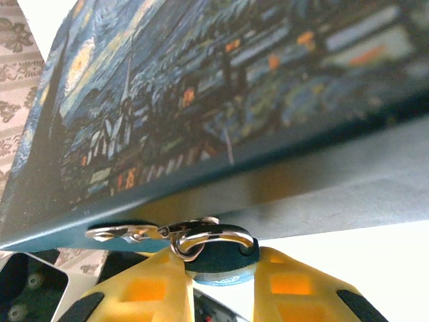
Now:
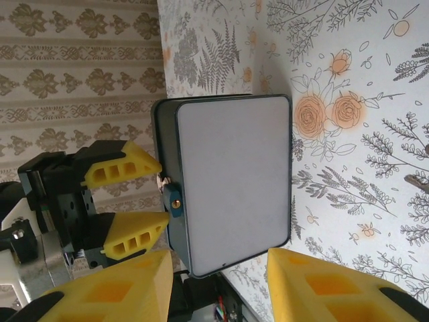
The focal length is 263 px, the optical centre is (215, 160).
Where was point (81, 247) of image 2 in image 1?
out of view
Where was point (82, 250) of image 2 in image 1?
out of view
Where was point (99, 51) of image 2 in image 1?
out of view
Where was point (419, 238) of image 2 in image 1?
out of view
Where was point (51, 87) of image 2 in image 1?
out of view
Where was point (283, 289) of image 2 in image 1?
on the gripper
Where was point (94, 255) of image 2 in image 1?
out of view
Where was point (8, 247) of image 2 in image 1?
out of view
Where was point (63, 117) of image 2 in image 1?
out of view
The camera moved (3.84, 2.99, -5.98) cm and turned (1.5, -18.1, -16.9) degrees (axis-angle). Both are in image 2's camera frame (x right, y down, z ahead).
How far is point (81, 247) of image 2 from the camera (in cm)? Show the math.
Same point in image 1: out of view, so can't triangulate
Depth by eye ≈ 19.8 cm
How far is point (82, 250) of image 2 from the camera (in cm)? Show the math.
Same point in image 1: out of view, so can't triangulate
Depth by eye ≈ 19.8 cm
